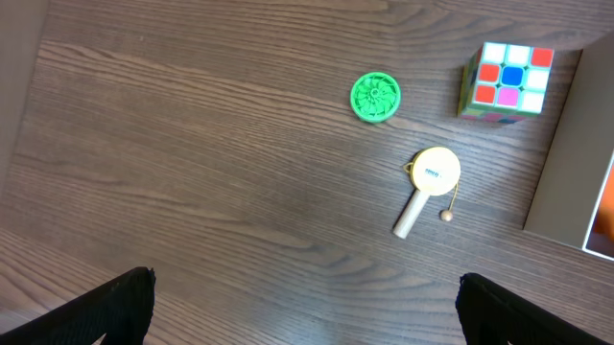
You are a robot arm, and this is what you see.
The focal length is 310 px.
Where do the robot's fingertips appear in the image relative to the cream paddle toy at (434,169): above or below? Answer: below
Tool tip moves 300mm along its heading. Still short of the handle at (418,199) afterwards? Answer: nope
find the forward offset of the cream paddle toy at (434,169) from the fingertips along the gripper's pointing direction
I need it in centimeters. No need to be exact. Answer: 21cm
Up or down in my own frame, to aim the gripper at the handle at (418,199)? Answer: down
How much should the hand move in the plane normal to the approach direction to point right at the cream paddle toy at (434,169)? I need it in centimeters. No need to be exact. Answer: 13cm to the right and 6cm down
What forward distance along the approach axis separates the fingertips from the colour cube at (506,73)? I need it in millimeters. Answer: 209mm
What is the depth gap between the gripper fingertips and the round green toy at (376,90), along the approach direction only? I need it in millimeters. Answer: 254mm
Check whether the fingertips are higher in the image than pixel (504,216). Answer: nope
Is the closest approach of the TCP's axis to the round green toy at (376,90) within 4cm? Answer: nope
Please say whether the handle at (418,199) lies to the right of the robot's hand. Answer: yep
